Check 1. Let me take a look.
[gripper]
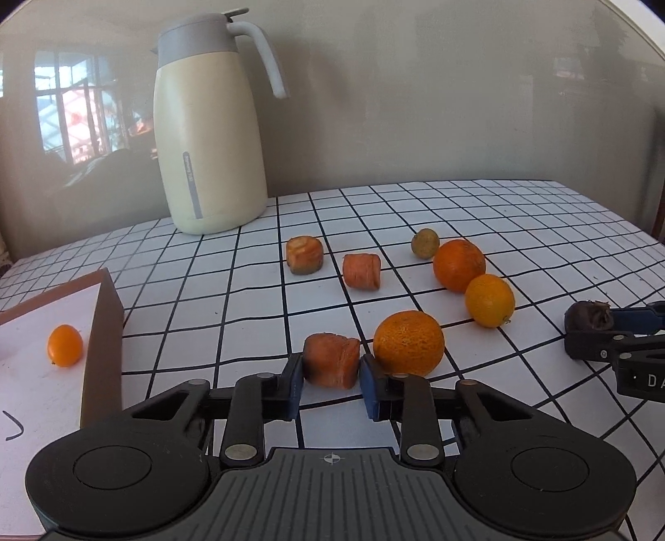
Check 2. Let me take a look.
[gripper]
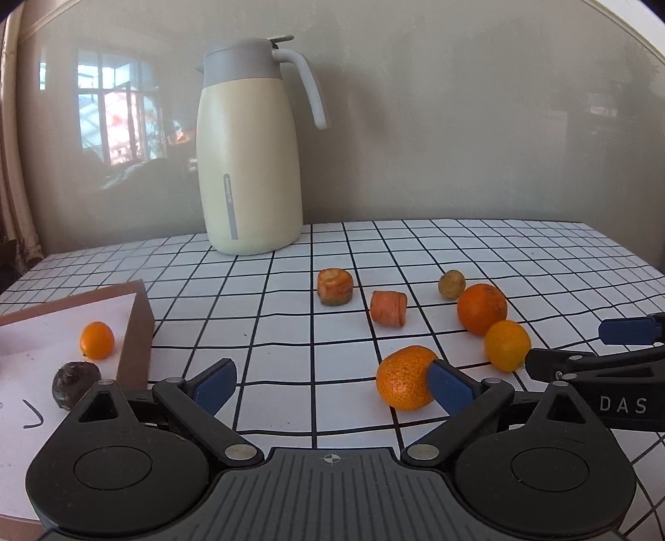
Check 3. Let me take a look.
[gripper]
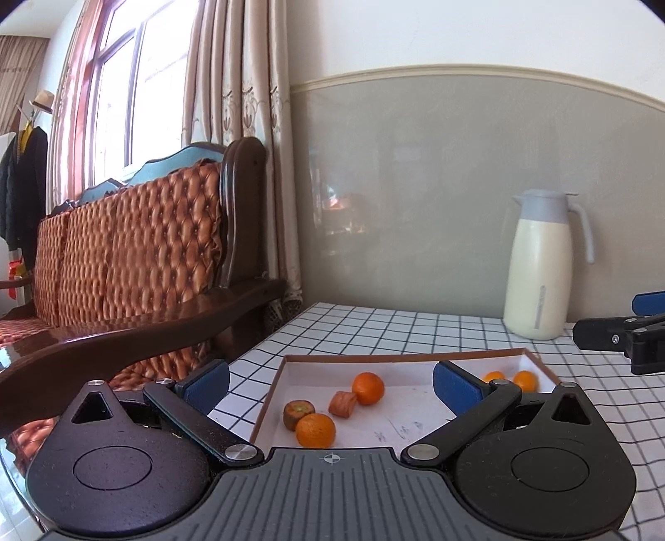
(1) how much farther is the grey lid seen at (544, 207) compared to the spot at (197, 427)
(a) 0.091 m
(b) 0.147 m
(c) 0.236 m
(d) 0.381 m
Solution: d
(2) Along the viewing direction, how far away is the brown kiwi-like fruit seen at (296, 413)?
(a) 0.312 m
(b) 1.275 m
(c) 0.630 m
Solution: a
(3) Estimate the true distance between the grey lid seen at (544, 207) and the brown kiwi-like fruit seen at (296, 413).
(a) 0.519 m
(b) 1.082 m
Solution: a
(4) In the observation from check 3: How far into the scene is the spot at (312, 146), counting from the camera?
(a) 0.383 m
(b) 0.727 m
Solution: b
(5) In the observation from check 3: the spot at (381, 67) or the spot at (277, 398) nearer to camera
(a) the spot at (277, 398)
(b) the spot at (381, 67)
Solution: a
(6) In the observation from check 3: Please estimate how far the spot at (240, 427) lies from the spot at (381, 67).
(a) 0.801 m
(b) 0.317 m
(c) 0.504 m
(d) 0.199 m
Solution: a
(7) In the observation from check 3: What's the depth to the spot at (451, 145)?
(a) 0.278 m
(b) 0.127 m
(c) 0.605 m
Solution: c
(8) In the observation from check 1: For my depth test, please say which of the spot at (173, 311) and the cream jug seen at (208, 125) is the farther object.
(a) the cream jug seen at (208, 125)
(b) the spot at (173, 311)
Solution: a
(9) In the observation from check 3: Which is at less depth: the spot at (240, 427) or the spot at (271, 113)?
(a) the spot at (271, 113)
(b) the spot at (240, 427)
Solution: b
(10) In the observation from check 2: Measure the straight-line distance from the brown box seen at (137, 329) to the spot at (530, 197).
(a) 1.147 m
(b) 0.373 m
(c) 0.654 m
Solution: c
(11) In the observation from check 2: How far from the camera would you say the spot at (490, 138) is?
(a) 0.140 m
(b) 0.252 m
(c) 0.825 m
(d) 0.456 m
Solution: d
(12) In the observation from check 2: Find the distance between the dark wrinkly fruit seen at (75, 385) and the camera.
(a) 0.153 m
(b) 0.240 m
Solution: a
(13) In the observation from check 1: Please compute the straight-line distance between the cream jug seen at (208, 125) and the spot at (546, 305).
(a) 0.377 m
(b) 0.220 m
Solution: a
